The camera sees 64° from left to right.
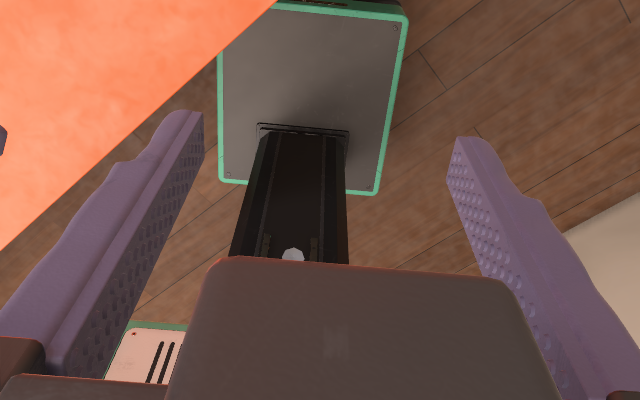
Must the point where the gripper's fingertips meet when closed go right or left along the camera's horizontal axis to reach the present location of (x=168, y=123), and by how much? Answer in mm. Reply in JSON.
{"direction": "left", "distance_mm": 48}

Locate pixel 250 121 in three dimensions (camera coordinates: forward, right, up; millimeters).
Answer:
(1164, -159, 179)

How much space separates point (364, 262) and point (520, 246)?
158.8 cm

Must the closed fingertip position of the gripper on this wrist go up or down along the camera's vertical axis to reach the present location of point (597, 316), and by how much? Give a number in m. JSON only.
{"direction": "down", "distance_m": 0.039}

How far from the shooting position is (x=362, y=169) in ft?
4.018

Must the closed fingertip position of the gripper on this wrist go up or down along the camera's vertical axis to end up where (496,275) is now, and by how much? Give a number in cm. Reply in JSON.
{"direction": "down", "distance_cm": 3.5}

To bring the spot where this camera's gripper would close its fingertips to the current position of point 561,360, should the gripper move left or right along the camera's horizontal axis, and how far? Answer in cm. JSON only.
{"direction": "right", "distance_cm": 3.9}

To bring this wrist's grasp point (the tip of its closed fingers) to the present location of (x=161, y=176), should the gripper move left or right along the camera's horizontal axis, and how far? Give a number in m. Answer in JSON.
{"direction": "left", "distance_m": 0.042}

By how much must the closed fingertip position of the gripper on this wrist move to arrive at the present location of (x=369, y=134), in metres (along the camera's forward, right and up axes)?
(1.008, 0.111, 0.134)

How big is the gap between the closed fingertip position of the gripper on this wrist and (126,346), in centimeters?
28.8

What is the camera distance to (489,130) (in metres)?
1.427

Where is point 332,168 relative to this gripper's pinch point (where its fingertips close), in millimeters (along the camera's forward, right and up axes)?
(866, 23, 46)

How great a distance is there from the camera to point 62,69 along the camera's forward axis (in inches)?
23.49

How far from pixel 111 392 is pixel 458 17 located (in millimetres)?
1349

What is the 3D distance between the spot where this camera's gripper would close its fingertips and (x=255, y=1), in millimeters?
439

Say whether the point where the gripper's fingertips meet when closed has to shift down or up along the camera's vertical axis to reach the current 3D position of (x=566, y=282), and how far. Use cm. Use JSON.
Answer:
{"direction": "down", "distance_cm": 3.4}

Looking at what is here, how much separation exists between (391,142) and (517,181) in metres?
0.402

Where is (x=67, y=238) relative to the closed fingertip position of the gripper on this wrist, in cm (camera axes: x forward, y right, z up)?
(-6.7, -5.3, -2.5)

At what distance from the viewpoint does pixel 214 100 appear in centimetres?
139.5

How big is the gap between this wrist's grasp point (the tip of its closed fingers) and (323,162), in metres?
0.882
